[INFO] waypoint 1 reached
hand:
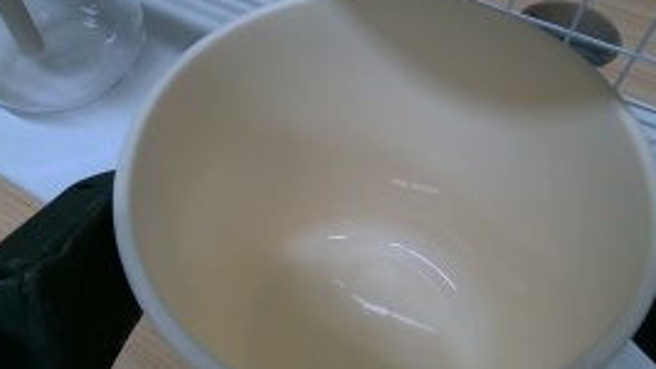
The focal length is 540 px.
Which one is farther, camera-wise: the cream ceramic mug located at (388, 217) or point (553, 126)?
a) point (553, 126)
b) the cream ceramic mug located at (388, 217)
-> b
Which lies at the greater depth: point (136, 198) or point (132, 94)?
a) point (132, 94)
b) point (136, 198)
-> a
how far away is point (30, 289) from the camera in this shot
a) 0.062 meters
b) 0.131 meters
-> a
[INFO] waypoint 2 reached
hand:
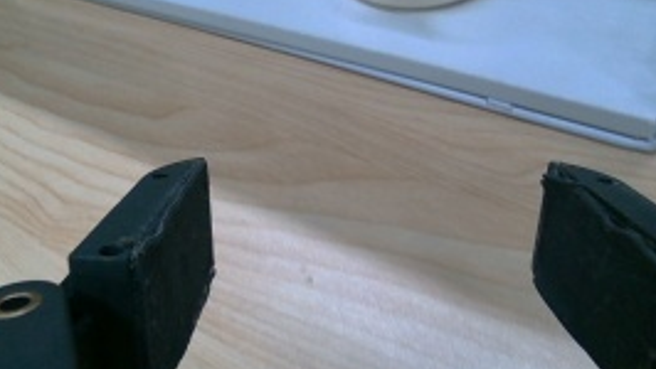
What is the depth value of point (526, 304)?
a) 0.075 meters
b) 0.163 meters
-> b
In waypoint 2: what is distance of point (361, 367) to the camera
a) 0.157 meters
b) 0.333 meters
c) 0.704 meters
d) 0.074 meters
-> a
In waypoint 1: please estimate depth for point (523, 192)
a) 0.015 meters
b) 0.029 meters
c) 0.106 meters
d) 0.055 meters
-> c
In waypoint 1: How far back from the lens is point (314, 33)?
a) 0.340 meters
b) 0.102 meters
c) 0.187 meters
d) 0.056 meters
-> b
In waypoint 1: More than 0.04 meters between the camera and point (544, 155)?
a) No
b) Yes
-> b
